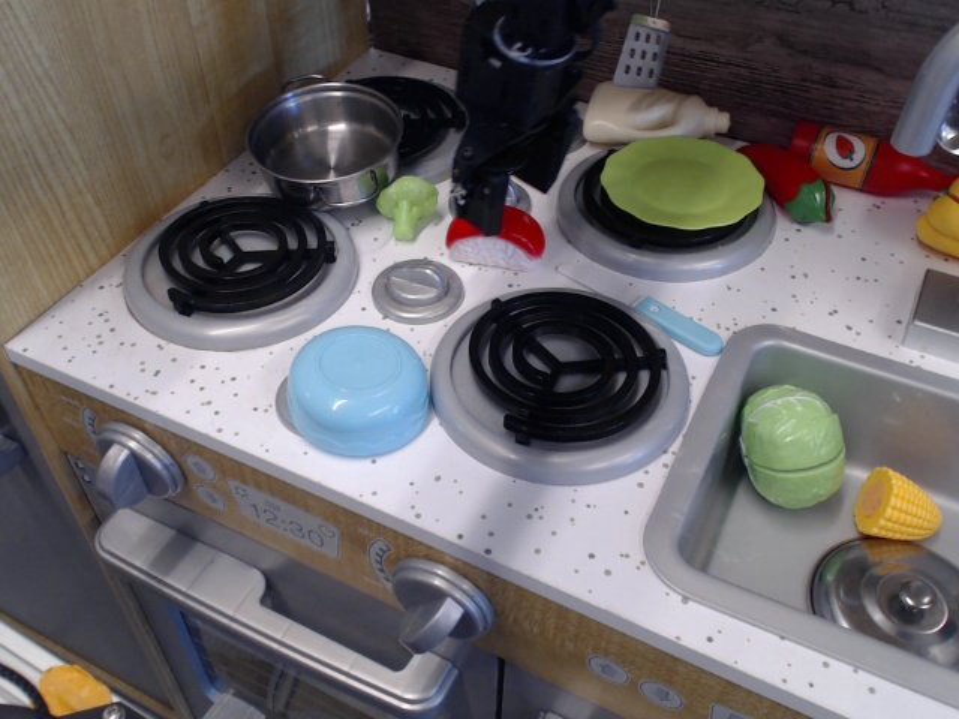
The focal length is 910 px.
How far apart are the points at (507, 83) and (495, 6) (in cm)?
4.0
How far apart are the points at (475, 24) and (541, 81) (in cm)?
4.2
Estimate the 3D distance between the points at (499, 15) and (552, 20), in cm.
4.5
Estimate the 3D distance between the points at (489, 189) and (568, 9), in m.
0.096
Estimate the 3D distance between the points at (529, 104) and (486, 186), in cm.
4.7
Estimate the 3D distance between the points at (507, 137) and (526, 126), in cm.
1.1
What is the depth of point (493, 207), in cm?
48.0
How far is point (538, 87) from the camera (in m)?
0.447
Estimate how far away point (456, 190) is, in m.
0.469
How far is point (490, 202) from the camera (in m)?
0.476
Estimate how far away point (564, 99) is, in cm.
48.9
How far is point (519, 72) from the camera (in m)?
0.440
